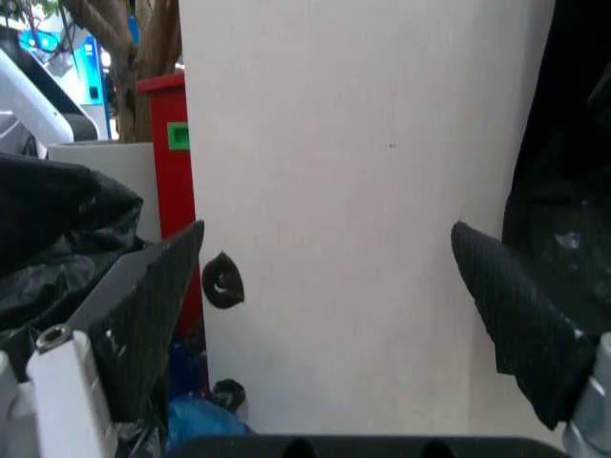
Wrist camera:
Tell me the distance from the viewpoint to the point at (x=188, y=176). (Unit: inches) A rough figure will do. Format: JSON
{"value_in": 24}
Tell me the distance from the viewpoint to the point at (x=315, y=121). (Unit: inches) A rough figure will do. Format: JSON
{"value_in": 15}
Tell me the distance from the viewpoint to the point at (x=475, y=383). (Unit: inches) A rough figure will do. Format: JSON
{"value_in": 16}
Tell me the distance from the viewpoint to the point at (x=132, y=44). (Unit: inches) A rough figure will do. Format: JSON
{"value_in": 32}
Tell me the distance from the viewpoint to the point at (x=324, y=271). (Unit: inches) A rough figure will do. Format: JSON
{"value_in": 17}
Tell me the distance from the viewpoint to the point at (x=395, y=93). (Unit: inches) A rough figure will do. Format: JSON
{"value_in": 14}
